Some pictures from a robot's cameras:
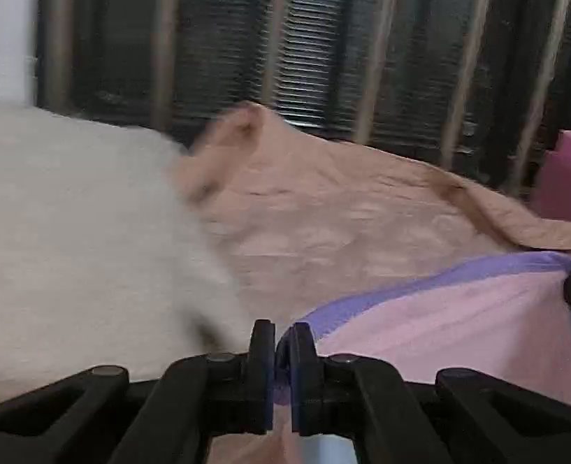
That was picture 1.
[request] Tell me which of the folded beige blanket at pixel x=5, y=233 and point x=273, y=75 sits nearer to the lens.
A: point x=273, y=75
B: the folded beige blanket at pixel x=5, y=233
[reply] B: the folded beige blanket at pixel x=5, y=233
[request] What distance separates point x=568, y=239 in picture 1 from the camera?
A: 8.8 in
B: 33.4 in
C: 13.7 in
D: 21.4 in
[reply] D: 21.4 in
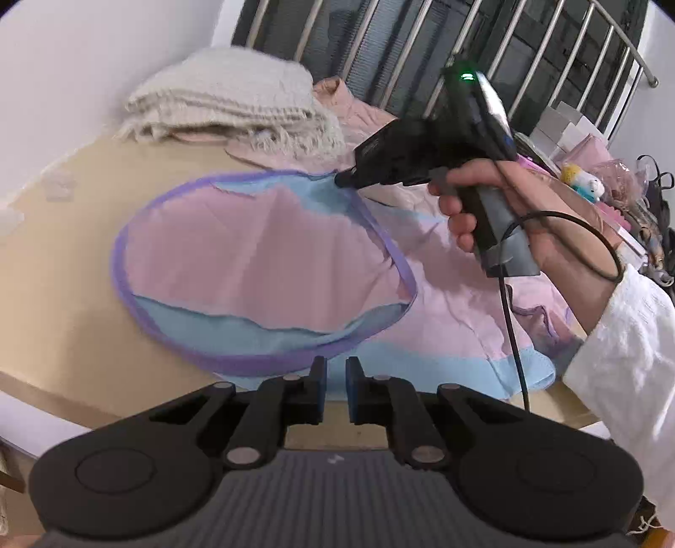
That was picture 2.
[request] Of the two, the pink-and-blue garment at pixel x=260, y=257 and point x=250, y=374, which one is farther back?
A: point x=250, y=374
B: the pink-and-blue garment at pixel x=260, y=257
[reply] B: the pink-and-blue garment at pixel x=260, y=257
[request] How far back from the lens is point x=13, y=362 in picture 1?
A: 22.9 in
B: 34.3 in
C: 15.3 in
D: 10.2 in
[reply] D: 10.2 in
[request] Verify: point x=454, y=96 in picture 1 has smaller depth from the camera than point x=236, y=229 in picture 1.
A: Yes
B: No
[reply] B: No
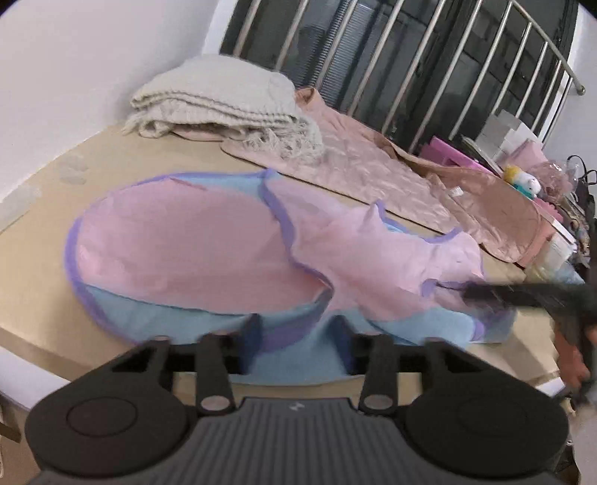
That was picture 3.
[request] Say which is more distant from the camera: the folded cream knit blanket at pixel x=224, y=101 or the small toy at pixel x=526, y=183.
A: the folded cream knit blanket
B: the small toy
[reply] B: the small toy
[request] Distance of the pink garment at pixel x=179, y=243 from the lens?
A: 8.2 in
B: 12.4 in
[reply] A: 8.2 in
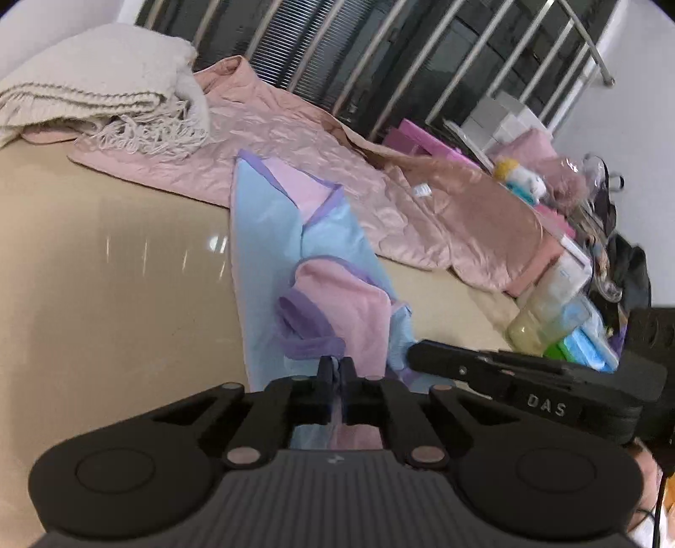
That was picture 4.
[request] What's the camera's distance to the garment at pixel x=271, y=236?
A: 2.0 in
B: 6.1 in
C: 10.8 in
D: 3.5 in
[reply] C: 10.8 in
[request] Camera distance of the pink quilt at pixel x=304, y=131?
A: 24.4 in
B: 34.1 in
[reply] A: 24.4 in
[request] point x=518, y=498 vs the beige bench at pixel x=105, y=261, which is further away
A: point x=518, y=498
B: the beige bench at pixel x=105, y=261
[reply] B: the beige bench at pixel x=105, y=261
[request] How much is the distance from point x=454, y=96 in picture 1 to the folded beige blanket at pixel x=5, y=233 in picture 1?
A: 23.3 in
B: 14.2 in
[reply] A: 23.3 in
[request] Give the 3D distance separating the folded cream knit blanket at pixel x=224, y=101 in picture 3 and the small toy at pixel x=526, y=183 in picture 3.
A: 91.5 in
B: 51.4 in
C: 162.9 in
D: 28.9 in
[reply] D: 28.9 in
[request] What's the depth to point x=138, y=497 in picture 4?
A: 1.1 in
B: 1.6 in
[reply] B: 1.6 in
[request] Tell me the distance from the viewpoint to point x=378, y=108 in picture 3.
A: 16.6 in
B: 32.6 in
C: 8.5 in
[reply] B: 32.6 in
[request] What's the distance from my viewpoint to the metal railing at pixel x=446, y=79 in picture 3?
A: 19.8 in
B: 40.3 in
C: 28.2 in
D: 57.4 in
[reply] C: 28.2 in
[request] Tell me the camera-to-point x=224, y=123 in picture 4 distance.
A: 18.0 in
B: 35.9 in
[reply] A: 18.0 in
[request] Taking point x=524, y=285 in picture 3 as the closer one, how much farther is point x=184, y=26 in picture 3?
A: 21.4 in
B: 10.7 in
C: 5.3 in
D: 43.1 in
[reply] B: 10.7 in
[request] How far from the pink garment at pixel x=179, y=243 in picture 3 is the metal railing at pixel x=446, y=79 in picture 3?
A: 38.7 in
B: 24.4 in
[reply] A: 38.7 in
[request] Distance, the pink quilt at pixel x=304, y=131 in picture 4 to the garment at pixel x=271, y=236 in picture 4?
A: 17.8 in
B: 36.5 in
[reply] A: 17.8 in
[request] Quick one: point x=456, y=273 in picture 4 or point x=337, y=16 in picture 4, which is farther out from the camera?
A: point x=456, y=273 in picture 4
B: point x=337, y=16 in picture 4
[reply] B: point x=337, y=16 in picture 4
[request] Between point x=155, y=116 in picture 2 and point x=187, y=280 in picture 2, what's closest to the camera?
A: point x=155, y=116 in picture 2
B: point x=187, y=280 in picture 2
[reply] B: point x=187, y=280 in picture 2
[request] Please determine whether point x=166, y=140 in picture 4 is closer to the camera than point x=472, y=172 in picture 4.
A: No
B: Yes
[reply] B: Yes
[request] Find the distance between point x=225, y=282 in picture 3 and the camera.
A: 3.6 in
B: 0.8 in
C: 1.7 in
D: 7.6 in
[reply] D: 7.6 in
